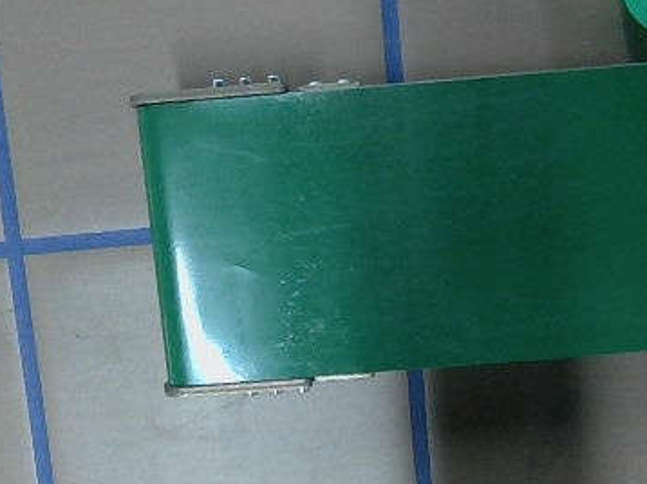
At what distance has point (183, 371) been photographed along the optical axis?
0.449m

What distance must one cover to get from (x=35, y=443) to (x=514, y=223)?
0.329 m

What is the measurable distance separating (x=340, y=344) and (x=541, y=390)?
0.492ft

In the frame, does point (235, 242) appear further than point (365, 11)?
No

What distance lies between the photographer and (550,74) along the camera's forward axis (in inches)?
16.82

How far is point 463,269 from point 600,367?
13.8cm

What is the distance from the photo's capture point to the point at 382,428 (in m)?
0.519

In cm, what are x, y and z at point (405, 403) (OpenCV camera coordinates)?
(5.2, 10.1, 51.7)

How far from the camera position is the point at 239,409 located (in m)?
0.523

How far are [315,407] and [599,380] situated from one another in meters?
0.178

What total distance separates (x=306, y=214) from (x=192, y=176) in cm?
6.2

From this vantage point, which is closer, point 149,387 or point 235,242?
point 235,242

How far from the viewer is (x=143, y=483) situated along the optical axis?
1.737ft

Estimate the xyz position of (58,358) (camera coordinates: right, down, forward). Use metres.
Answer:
(-0.165, 0.073, 0.526)

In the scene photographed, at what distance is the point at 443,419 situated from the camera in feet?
1.696

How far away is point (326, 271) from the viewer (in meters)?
0.441

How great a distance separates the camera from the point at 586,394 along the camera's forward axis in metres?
0.511

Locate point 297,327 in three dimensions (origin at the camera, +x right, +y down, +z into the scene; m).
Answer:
(-0.014, 0.046, 0.444)

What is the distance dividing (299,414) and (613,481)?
8.03 inches

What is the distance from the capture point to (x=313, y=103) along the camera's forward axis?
43.5 centimetres

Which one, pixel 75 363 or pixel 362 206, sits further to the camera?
pixel 75 363
